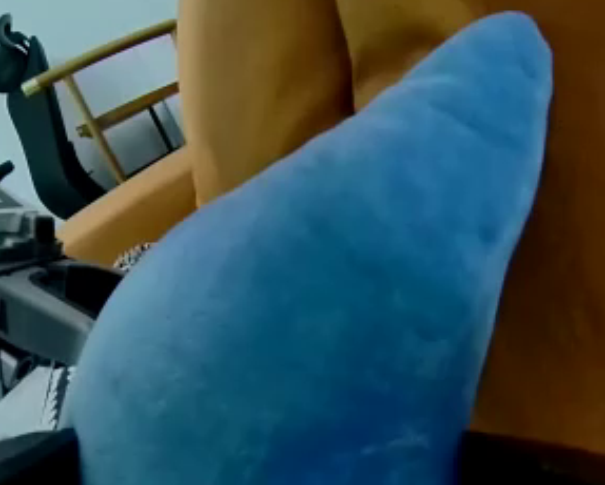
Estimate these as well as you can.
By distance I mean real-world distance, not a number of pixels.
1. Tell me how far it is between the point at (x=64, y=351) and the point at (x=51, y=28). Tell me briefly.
Around 54.3 inches.
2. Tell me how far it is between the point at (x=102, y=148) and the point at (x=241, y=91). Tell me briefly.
Around 17.8 inches.
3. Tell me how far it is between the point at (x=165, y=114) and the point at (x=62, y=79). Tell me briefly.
Around 30.5 inches.
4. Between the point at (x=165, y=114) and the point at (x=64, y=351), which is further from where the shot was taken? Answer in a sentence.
The point at (x=165, y=114) lies farther out.
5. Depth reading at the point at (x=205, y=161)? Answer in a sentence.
The point at (x=205, y=161) sits about 16.5 inches away.
